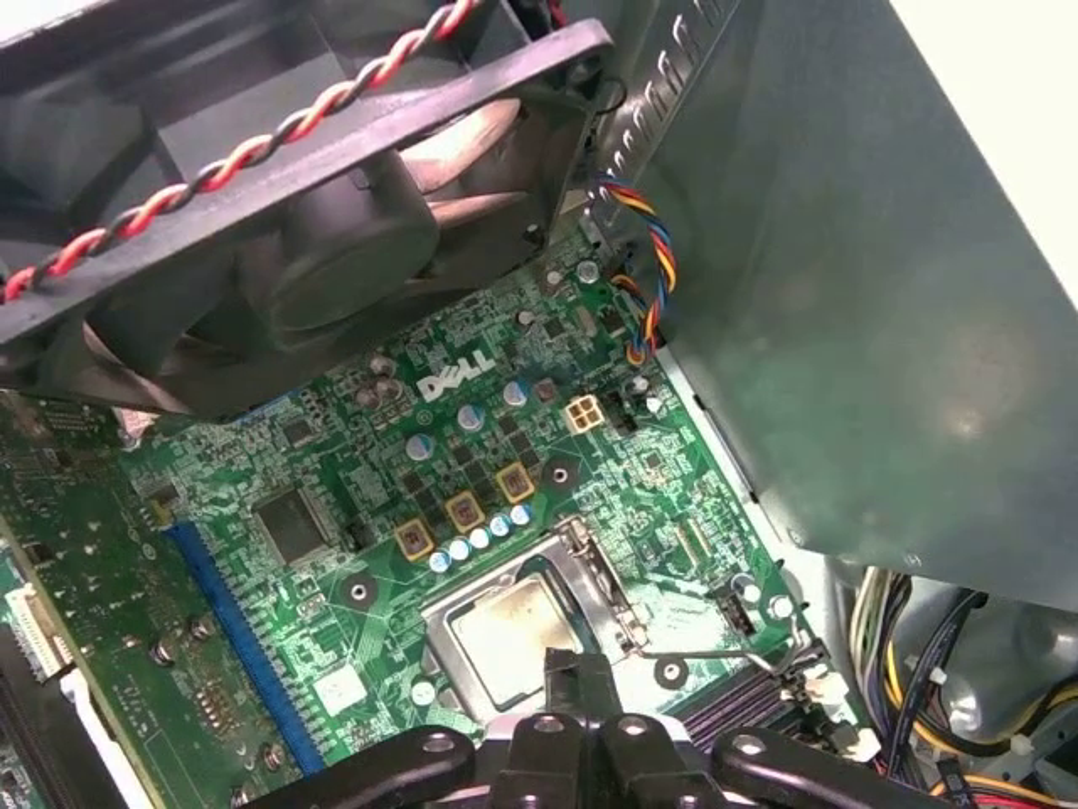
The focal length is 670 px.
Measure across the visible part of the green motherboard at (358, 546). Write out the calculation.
Real size ≈ 18.6 cm
Edges: (62, 633), (706, 446)
Apparent size = sqrt((706 - 62)^2 + (633 - 446)^2) = 671 px
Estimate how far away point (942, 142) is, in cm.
9.7
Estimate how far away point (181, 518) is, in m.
0.210
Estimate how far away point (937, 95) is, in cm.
9.4
